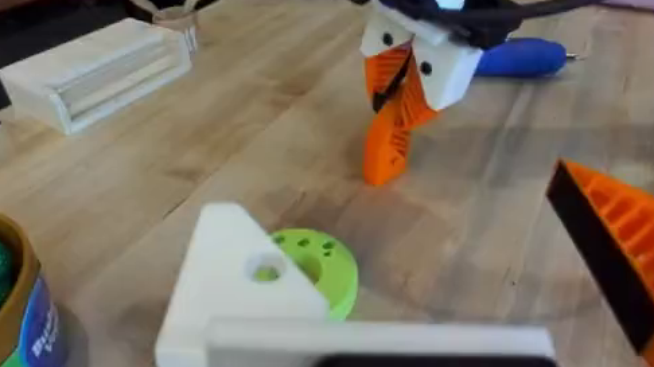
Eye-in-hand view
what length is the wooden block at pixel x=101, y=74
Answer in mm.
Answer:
My estimate is 220 millimetres.
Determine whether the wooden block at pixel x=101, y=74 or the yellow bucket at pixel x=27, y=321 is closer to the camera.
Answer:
The yellow bucket is closest.
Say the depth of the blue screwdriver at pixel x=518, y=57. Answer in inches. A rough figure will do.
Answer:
About 23 inches.
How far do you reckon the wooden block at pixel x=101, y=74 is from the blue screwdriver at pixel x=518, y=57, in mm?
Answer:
roughly 499 millimetres
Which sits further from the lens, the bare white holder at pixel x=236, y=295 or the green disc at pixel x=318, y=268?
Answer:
The more distant is the green disc.
